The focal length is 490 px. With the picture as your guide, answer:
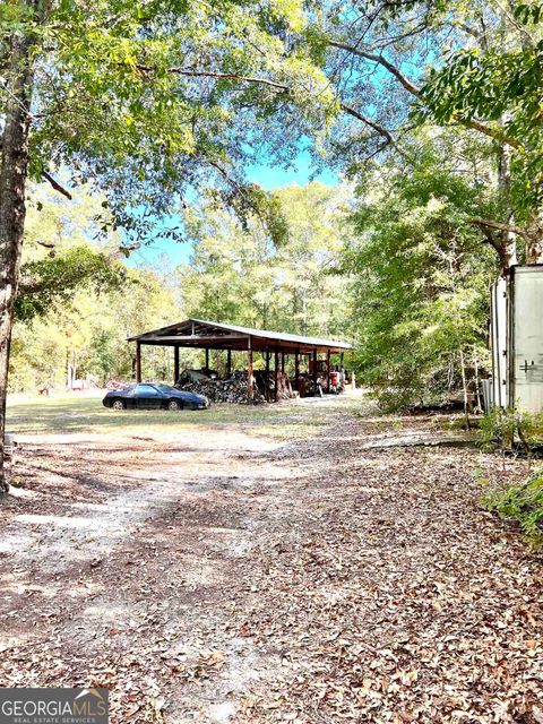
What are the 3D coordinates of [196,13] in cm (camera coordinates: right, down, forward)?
(-89, -411, 572)

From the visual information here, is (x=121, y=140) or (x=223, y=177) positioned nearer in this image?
(x=121, y=140)

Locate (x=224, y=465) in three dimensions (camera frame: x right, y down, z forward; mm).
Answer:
(-756, 1667, 7828)

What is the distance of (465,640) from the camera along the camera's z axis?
261 centimetres

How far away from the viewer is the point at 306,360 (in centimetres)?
3819

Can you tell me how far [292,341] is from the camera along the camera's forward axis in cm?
2102

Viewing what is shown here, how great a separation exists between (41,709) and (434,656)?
1924mm

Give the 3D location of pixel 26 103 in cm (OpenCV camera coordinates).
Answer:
(-275, -290, 545)

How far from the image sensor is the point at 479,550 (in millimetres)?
3729

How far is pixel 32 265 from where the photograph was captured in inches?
329

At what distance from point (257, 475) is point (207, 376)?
51.9 ft

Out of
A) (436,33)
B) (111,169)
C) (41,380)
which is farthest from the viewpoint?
(41,380)

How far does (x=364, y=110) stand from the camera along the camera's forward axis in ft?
39.1

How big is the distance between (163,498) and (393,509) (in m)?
2.69

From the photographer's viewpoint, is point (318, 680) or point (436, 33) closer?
point (318, 680)

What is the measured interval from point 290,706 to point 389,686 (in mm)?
488

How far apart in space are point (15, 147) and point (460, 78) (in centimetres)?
469

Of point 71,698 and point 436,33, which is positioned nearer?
point 71,698

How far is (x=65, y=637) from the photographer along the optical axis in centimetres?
279

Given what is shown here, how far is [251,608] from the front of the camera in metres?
3.10

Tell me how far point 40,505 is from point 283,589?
3387 mm

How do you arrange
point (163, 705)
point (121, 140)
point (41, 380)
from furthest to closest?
1. point (41, 380)
2. point (121, 140)
3. point (163, 705)

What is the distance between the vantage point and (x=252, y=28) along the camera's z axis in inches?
232
